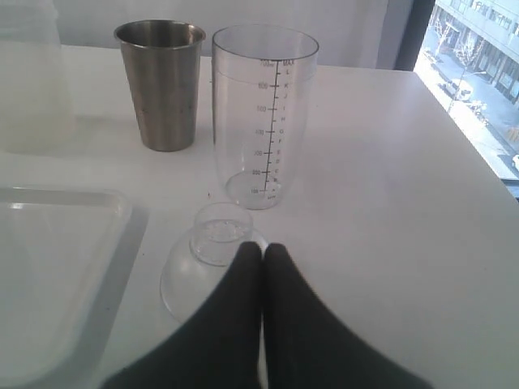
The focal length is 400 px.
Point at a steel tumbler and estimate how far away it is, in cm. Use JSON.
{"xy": [160, 85], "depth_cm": 40.9}
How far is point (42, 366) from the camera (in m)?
0.253
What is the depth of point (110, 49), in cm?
72.8
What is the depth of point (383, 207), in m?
0.405
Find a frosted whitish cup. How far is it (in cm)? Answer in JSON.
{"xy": [28, 81], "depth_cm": 41.3}
